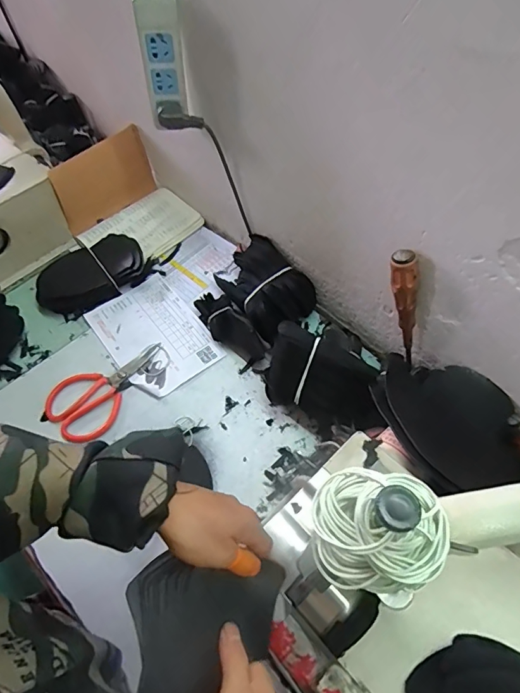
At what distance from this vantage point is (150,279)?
770 millimetres

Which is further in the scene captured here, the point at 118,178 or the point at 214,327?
the point at 118,178

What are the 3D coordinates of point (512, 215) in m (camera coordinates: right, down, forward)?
(0.234, -0.121, 0.409)

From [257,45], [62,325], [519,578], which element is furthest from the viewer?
[62,325]

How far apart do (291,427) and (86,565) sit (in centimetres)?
31.7

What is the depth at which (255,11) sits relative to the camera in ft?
1.571

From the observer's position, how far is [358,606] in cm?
39.8

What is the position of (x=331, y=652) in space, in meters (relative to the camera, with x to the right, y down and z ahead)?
(0.061, 0.262, 0.378)

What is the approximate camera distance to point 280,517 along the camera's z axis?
436 mm

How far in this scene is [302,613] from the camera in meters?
0.394

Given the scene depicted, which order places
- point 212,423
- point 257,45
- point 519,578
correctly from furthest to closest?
point 212,423, point 257,45, point 519,578

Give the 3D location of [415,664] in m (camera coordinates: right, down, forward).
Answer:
(0.131, 0.267, 0.370)

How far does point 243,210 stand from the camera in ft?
2.367

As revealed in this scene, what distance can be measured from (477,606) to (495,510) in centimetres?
13.2

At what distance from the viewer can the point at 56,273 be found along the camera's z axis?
746 mm

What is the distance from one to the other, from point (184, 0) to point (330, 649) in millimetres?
696

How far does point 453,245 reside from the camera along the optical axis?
0.472 metres

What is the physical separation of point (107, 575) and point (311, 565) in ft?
0.962

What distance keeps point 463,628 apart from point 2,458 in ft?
1.317

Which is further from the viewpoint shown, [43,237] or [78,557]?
[43,237]

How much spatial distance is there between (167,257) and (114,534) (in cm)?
57.0

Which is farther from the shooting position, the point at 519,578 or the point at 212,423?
the point at 212,423

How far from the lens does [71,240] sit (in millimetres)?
814
